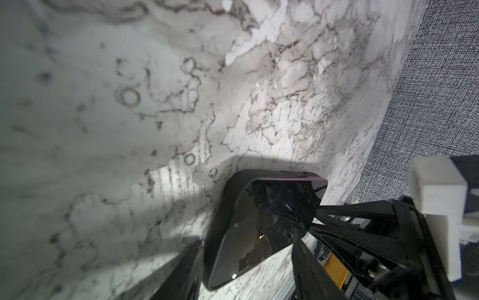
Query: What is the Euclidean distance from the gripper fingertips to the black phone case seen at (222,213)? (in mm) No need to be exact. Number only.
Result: 23
